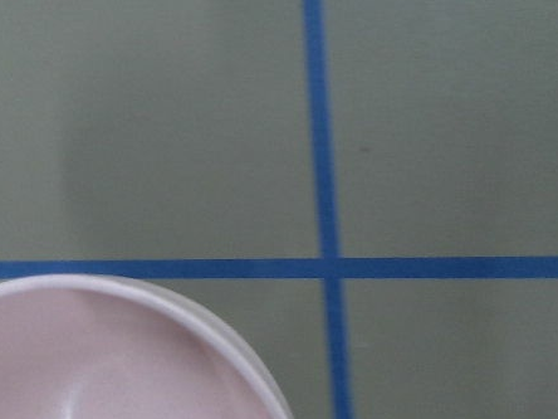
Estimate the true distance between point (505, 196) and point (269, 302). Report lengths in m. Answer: 0.126 meters
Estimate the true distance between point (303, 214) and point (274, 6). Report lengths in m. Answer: 0.108 meters
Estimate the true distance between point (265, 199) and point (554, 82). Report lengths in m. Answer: 0.147 meters
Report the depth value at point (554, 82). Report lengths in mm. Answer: 268 millimeters
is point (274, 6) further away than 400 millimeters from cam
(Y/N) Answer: N
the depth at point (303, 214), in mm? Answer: 297 millimeters
